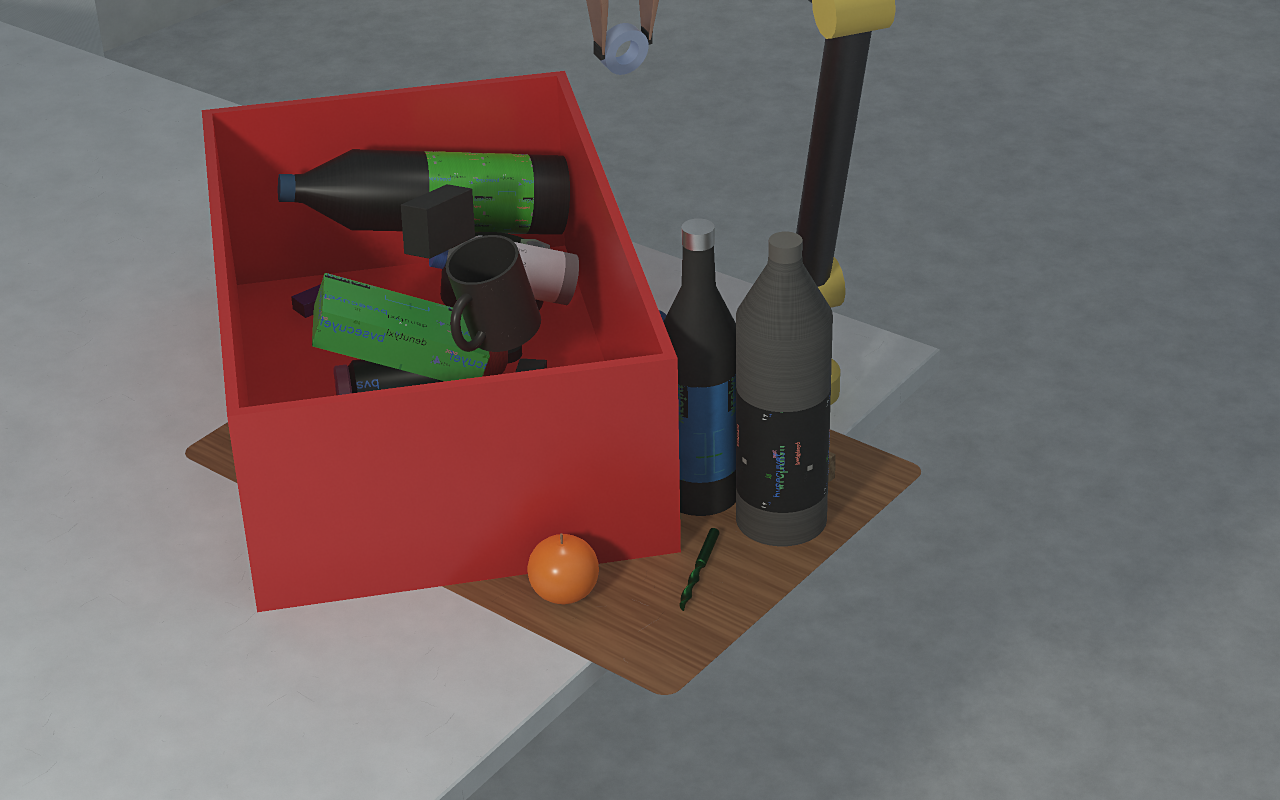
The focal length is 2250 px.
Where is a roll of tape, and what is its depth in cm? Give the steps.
Pixel: (632, 54)
Endpoints: (619, 74), (631, 24)
Size in pixels = sqrt((631 - 619)^2 + (74 - 24)^2) = 51 px
Physical size ≈ 6.2 cm
Depth = focal length * physical size / size in pixels = 2250 * 6.2 / 51 = 273.5 cm
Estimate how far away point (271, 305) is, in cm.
252.2
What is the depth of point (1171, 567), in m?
3.478
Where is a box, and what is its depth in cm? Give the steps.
Pixel: (392, 330)
Endpoints: (314, 308), (489, 356)
Size in pixels = sqrt((489 - 314)^2 + (356 - 308)^2) = 181 px
Physical size ≈ 17.7 cm
Depth = focal length * physical size / size in pixels = 2250 * 17.7 / 181 = 220.0 cm
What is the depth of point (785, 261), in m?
2.001
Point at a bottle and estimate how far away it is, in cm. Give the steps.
Pixel: (704, 378)
Endpoints: (678, 369), (735, 364)
Size in pixels = sqrt((735 - 678)^2 + (369 - 364)^2) = 57 px
Physical size ≈ 5.4 cm
Depth = focal length * physical size / size in pixels = 2250 * 5.4 / 57 = 213.2 cm
